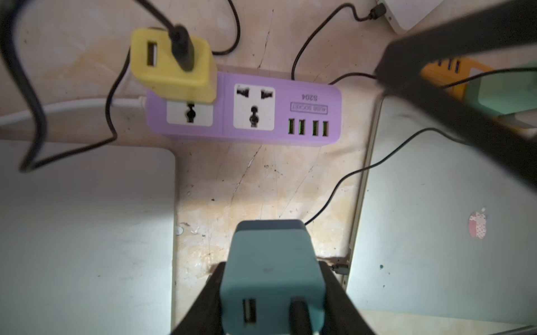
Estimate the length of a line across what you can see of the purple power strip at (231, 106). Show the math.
Physical size ~ 15.7 cm
Edge pixels: (146, 101), (341, 114)
Apparent size = sqrt((341 - 146)**2 + (114 - 101)**2) = 195 px
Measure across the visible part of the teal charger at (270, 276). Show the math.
Physical size ~ 4.2 cm
Edge pixels: (222, 278), (322, 275)
Apparent size = sqrt((322 - 222)**2 + (278 - 275)**2) = 100 px
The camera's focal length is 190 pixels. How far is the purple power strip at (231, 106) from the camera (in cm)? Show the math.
Depth = focal length * physical size / apparent size = 190 * 15.7 / 195 = 15.3 cm
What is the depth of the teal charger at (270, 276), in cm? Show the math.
Depth = focal length * physical size / apparent size = 190 * 4.2 / 100 = 8.0 cm
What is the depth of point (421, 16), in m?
0.20
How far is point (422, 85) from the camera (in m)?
0.07
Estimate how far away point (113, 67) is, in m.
0.16
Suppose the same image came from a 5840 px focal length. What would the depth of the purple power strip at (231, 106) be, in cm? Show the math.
Depth = focal length * physical size / apparent size = 5840 * 15.7 / 195 = 470.2 cm
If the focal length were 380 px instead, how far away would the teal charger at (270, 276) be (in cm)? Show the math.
Depth = focal length * physical size / apparent size = 380 * 4.2 / 100 = 16.0 cm
